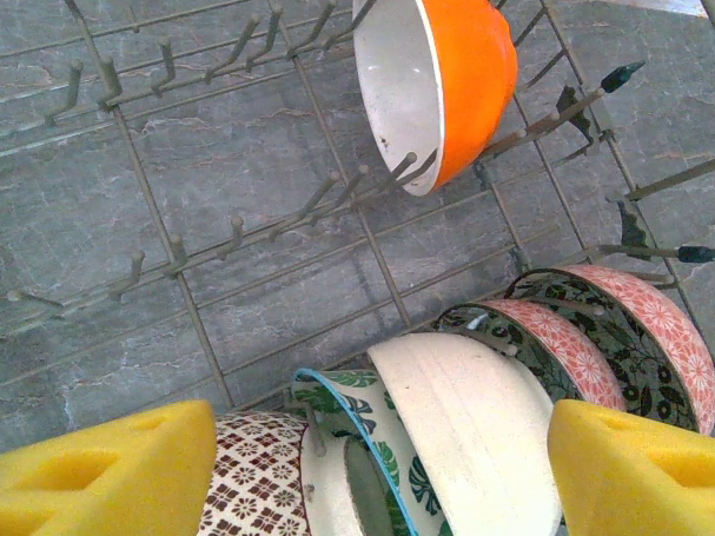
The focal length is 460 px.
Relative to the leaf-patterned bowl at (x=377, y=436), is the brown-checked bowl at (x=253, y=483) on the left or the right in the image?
left
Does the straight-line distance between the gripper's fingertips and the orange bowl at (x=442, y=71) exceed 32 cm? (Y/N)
N
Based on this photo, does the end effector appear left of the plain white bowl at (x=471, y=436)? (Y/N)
Y
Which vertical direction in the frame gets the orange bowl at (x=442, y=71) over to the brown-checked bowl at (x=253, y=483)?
down
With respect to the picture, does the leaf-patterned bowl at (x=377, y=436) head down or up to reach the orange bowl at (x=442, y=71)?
up
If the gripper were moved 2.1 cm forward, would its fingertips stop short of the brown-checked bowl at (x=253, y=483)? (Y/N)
Y
